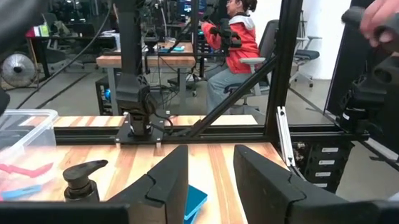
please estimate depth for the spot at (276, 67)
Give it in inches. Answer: 22.7 in.
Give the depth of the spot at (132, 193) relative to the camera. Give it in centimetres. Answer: 6.1 cm, roughly.
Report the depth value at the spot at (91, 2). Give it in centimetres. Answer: That's 411.6 cm.
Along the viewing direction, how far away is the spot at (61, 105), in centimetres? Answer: It's 303.1 cm away.
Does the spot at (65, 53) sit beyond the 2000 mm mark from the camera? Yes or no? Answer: yes
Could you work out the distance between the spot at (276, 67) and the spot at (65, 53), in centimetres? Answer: About 489.9 cm.
